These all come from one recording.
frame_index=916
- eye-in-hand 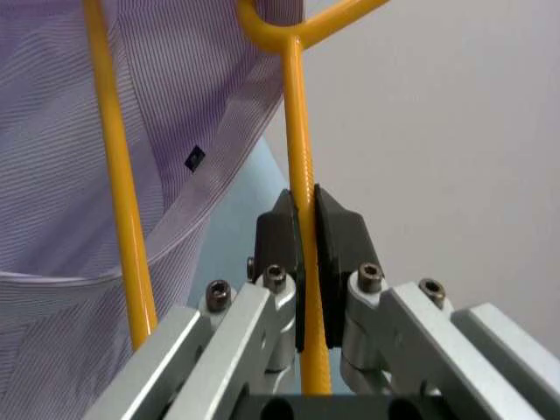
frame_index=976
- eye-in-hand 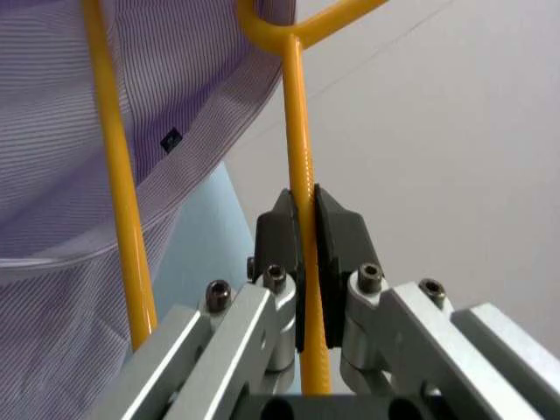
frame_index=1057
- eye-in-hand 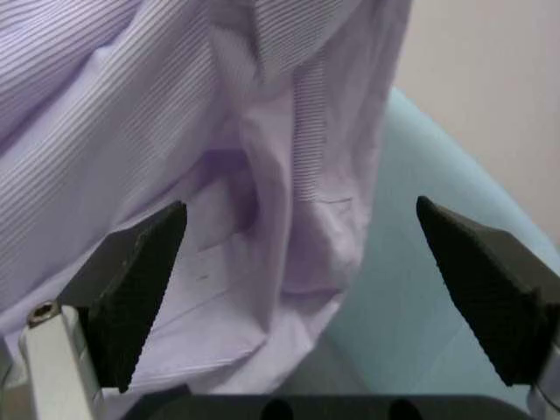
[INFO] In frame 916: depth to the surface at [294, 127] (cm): 14.3
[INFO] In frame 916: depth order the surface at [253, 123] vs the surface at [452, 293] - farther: surface at [452, 293]
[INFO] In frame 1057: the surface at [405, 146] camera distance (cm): 50.9
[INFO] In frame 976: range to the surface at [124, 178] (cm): 14.7
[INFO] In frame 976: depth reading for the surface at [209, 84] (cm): 19.1
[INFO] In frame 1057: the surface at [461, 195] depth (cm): 48.6
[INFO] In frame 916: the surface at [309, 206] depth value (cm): 13.4
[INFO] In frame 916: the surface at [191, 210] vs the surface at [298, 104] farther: surface at [191, 210]
